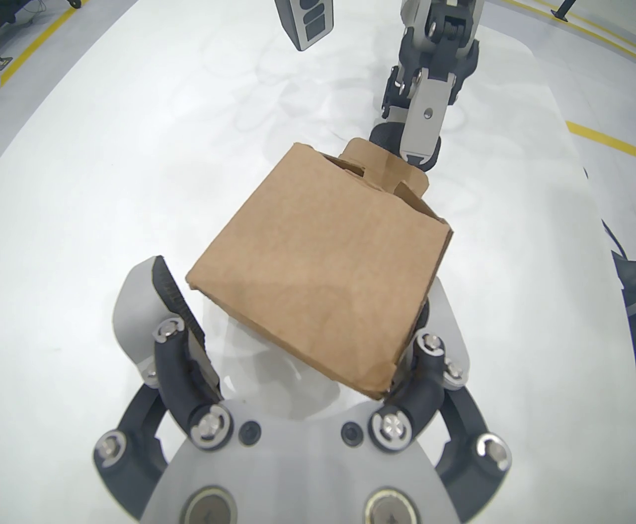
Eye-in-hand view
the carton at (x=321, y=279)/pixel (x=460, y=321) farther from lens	Pixel (x=460, y=321)
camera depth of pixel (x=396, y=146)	17.6 centimetres
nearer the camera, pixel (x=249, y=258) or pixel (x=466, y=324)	Pixel (x=249, y=258)
